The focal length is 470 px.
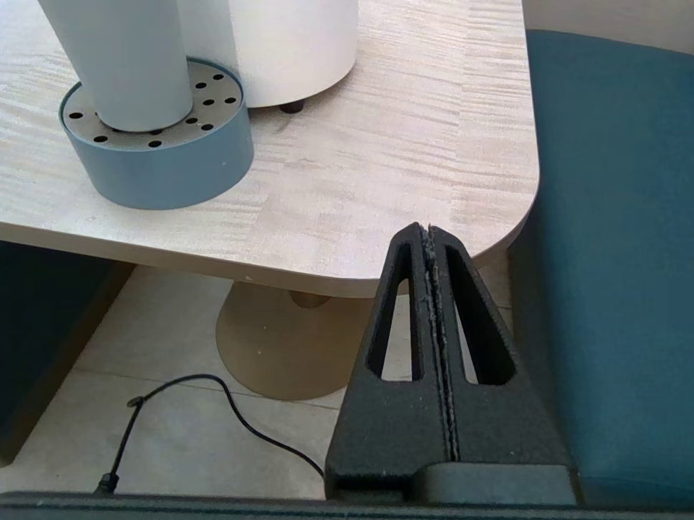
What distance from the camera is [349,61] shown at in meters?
0.423

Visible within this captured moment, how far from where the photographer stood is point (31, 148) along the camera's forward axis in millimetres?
381

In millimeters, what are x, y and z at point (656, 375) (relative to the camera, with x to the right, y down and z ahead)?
(408, 154, 584)

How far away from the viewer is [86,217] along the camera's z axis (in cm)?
32.6

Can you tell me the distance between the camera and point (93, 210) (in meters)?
0.332

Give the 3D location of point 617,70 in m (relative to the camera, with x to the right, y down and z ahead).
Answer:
(0.668, -0.469, 1.100)

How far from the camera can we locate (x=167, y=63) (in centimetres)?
29.0

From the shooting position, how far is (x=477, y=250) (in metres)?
0.311

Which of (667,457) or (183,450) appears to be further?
(183,450)

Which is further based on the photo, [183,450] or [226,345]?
[226,345]

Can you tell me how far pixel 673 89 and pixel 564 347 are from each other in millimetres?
810

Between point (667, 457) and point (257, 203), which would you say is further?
point (667, 457)

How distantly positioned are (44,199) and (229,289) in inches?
32.84

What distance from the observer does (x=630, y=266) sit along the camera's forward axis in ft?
2.297

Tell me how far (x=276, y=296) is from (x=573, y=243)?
68.0 centimetres

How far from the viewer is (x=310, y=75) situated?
38.8 centimetres

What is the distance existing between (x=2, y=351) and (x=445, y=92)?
32.35 inches

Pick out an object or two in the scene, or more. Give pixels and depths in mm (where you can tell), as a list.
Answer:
- cup (120, 61): 275 mm
- cable (228, 393)
